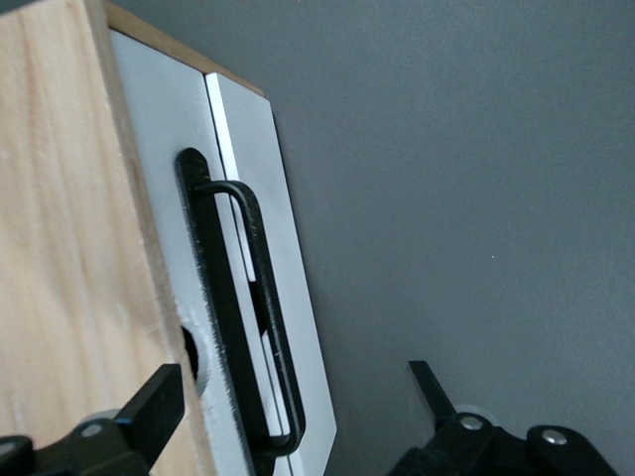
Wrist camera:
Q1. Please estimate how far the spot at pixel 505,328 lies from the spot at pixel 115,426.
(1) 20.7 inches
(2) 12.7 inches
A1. (2) 12.7 inches

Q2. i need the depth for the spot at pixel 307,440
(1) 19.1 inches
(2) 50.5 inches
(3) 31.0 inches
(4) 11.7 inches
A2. (4) 11.7 inches

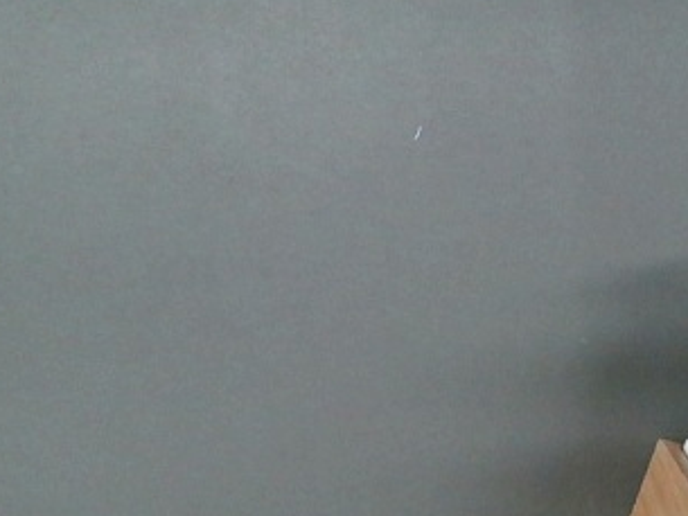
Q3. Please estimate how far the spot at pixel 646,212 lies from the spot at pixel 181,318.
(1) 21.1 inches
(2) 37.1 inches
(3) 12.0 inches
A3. (3) 12.0 inches

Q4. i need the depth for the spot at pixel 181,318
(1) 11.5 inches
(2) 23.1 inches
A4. (2) 23.1 inches

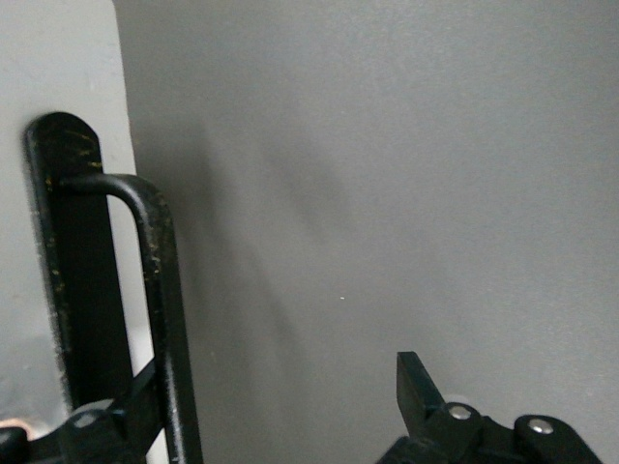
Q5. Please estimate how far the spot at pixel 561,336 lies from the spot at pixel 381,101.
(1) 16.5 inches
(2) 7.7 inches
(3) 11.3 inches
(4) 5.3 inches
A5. (2) 7.7 inches

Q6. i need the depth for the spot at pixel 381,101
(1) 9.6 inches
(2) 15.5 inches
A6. (1) 9.6 inches

